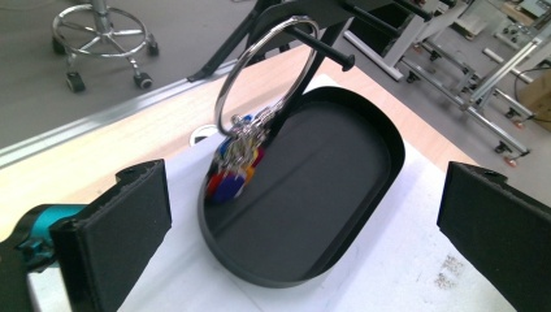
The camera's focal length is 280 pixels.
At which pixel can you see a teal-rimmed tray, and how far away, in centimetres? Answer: not found
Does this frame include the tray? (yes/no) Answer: yes
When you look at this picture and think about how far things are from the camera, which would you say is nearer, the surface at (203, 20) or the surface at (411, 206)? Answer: the surface at (411, 206)
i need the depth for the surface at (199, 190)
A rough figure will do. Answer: 27 cm
